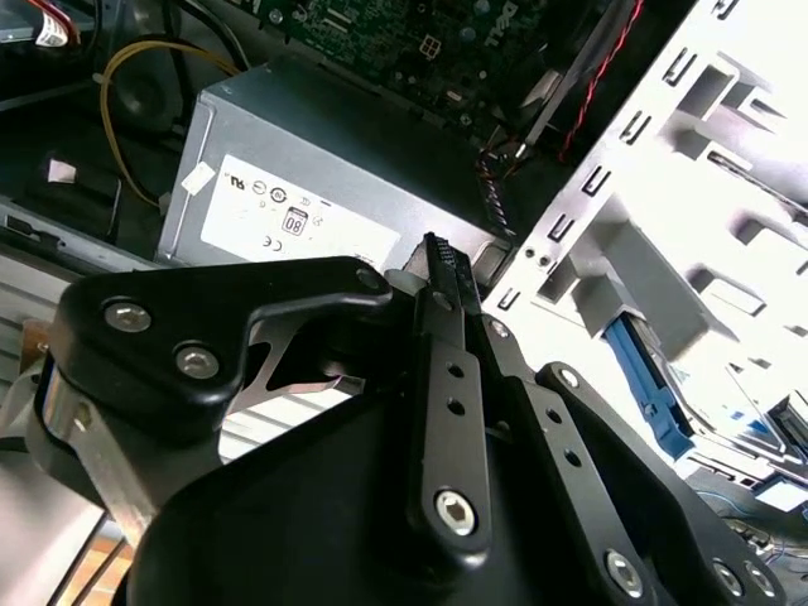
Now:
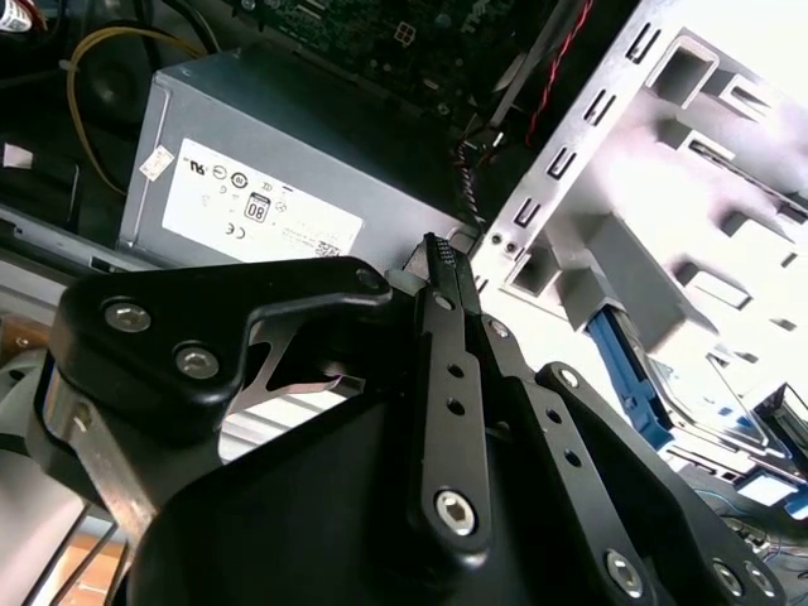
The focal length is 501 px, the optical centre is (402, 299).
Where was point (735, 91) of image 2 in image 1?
[754, 103]
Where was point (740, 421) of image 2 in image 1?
[754, 425]
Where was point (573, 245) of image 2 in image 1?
[591, 253]
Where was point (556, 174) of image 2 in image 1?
[590, 191]
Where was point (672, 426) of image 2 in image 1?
[692, 433]
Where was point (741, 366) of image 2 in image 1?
[755, 372]
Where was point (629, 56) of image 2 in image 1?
[665, 79]
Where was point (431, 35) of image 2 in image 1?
[455, 49]
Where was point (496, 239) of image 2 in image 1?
[530, 253]
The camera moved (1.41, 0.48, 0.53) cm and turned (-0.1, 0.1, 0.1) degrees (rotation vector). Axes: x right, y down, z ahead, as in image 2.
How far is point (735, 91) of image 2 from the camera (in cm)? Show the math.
In image 1: (754, 103)
Lens distortion: small
Without the rotation = (754, 103) rotated by (0.1, -0.1, -0.1) degrees = (753, 102)
Shift in x = 753 - 735 = 18 px
Pixels from centre = 753 - 402 = 351 px
Depth = (focal length * move right - pixels from centre * move ahead) / shift = (501 * 1.41 - 351 * 0.53) / 18 = (706.41 - 186.03) / 18 = 520.38 / 18 = 28.9 cm
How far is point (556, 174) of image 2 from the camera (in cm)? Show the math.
In image 1: (590, 191)
Lens distortion: small
Without the rotation = (590, 191) rotated by (0.1, -0.1, -0.1) degrees = (589, 190)
Shift in x = 589 - 556 = 33 px
Pixels from centre = 589 - 402 = 187 px
Depth = (focal length * move right - pixels from centre * move ahead) / shift = (501 * 1.41 - 187 * 0.53) / 33 = (706.41 - 99.11) / 33 = 607.3 / 33 = 18.4 cm
